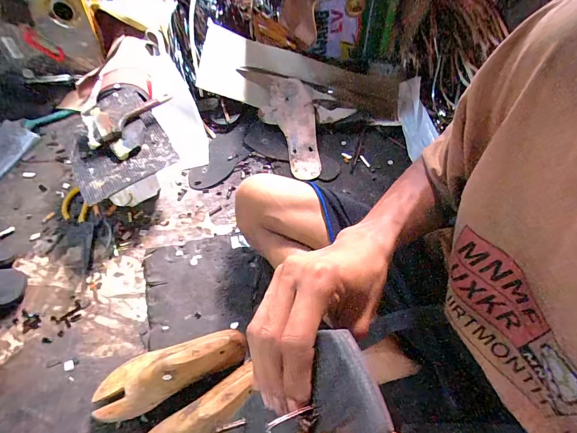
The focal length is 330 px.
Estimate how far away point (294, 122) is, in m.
0.763
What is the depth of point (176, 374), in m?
0.456
